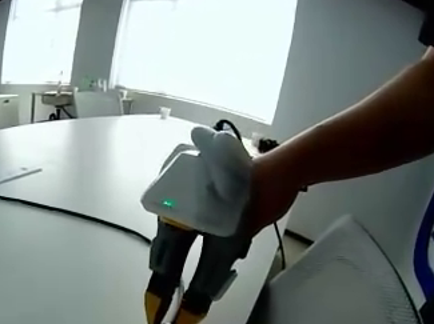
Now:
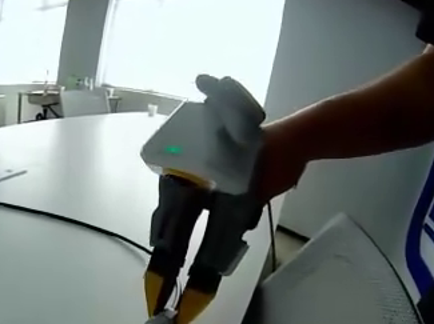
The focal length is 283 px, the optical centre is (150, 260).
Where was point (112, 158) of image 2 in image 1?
[125, 159]
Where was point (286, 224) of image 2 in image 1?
[293, 228]
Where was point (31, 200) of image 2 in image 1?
[45, 197]
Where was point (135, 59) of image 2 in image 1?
[148, 61]
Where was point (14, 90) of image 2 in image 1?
[27, 89]
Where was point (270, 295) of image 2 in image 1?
[276, 294]
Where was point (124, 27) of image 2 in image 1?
[138, 29]
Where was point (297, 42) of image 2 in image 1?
[309, 47]
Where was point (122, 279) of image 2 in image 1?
[133, 276]
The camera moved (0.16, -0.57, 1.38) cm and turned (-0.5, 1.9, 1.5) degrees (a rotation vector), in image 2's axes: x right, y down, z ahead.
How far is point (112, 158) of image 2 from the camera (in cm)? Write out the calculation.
Same point in image 1: (125, 159)
Lens distortion: too large to triangulate
Estimated depth: about 81.1 cm
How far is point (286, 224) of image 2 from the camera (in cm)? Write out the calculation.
Same point in image 1: (293, 228)
Lens distortion: too large to triangulate
Estimated depth: about 230.1 cm
